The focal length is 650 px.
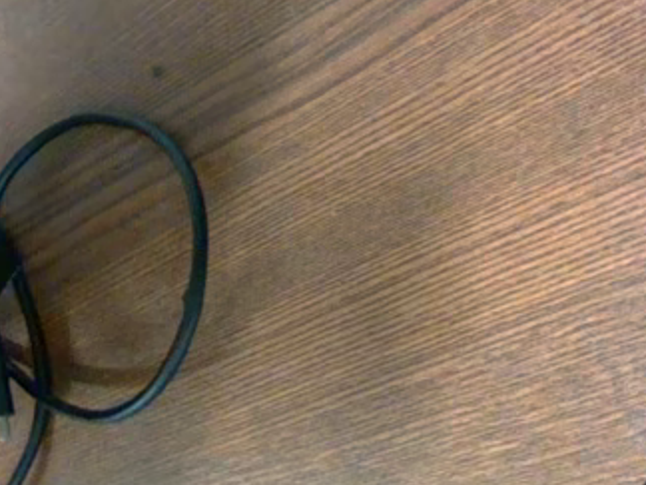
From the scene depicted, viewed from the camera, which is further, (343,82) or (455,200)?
(343,82)

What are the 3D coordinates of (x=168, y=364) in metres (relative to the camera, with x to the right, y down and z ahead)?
(-0.058, 0.046, 0.239)

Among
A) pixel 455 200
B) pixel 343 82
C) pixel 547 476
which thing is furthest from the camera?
pixel 343 82

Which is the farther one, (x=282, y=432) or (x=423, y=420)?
(x=282, y=432)

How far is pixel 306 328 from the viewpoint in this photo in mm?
228

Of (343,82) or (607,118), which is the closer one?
(607,118)

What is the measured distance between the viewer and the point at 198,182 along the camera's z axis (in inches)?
9.80

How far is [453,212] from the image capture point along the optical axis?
20.9cm

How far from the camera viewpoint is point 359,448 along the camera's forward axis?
0.705 ft

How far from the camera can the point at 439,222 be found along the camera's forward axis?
0.211 meters

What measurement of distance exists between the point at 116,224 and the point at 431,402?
5.87 inches

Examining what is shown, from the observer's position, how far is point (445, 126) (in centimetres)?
21.3

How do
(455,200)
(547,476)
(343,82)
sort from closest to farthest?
(547,476), (455,200), (343,82)

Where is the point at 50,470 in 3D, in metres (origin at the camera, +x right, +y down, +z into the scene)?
(-0.120, 0.100, 0.276)

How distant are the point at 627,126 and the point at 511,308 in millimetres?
62

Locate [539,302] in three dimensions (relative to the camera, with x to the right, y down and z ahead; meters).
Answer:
(0.065, 0.018, 0.195)

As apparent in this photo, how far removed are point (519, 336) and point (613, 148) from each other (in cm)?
6.1

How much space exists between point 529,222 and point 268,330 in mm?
98

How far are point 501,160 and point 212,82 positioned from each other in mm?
117

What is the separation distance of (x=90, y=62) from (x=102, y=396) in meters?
0.143

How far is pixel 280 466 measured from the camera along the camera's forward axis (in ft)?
0.746

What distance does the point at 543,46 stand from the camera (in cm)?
20.2

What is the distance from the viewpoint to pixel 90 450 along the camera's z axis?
0.267 m
